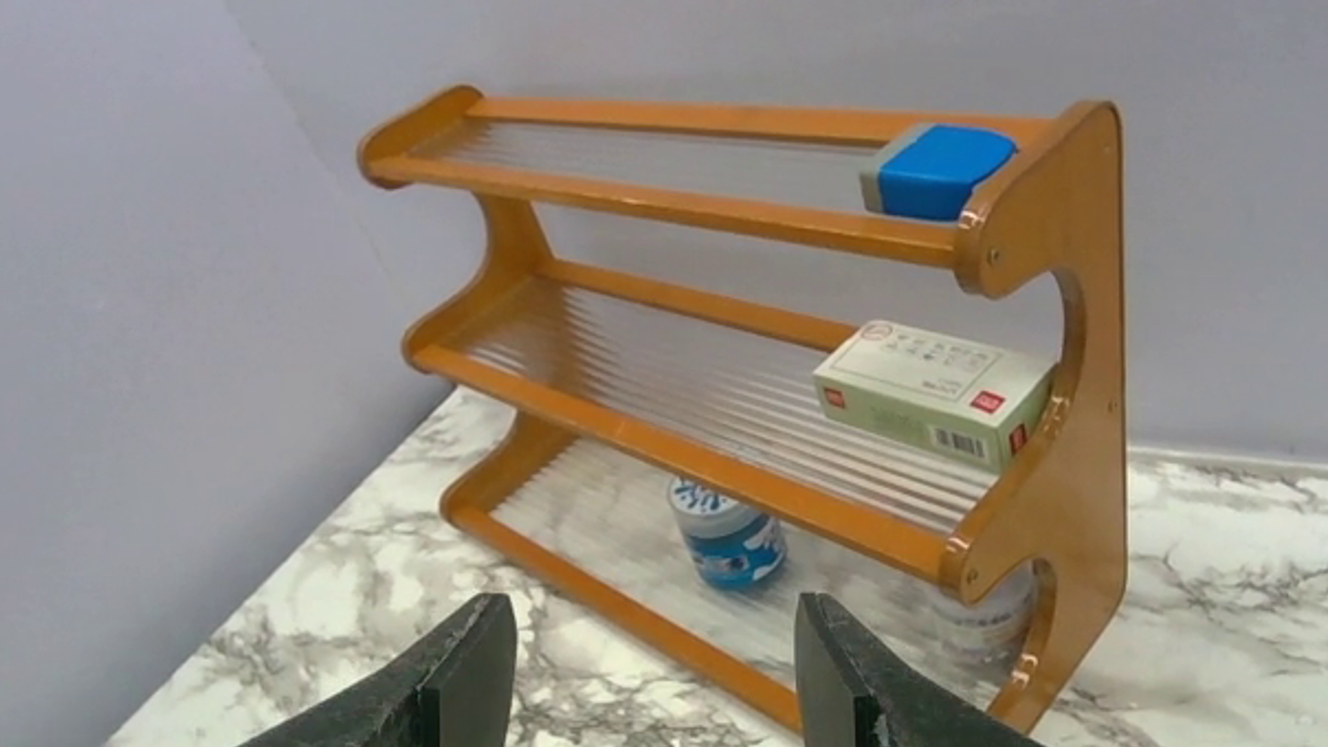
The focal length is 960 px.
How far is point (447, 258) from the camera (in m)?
0.899
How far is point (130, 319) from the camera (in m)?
0.770
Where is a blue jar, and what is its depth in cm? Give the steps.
Pixel: (728, 530)
Endpoints: (678, 524), (780, 566)
Size in pixels = sqrt((780 - 678)^2 + (566 - 524)^2) = 110 px
True size ≈ 7.6 cm
Distance = focal length * true size / size in pixels = 960 * 7.6 / 110 = 66.3 cm
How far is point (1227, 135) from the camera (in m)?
0.498
